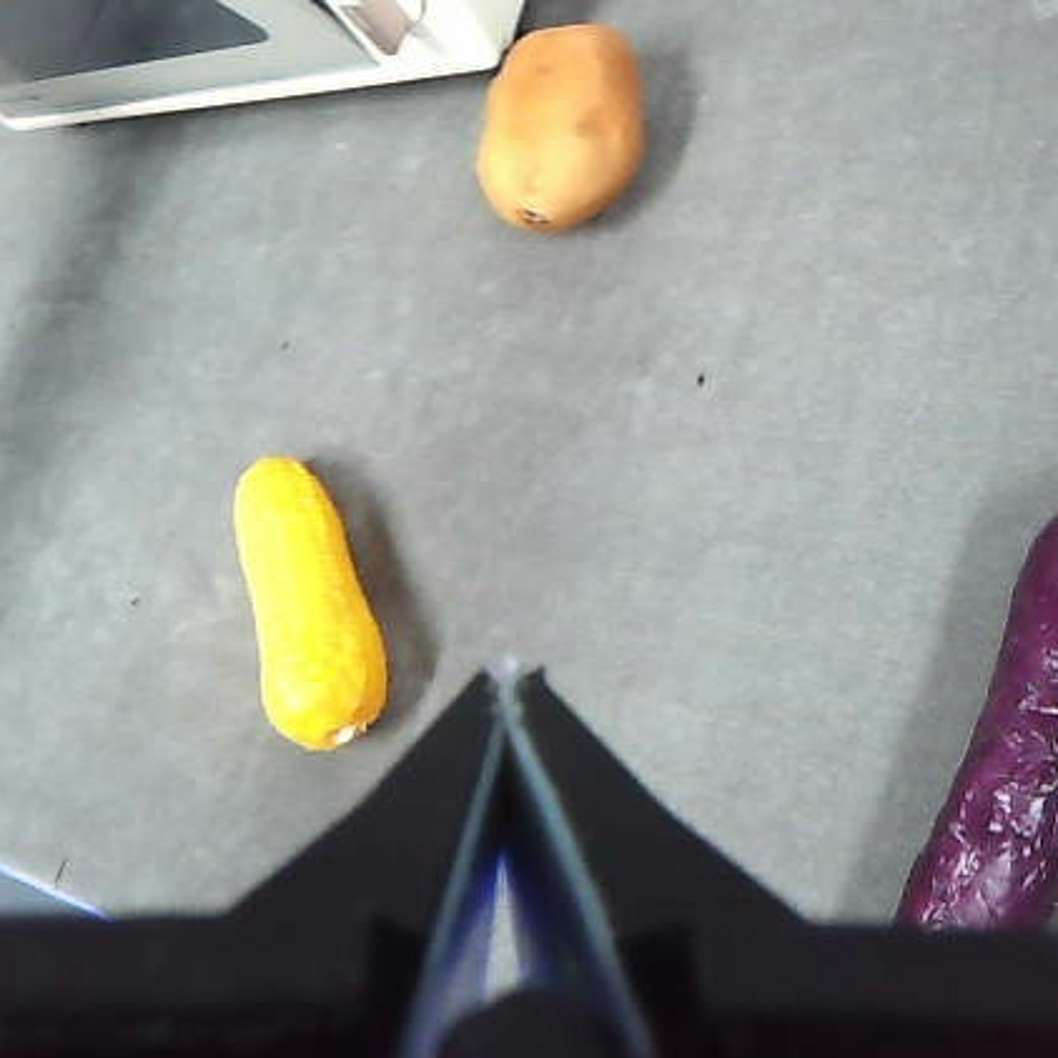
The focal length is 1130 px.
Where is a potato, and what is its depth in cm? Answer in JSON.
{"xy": [560, 124], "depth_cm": 43.0}
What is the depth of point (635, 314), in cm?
44.4
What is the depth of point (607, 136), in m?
0.433
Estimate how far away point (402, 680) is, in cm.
42.9
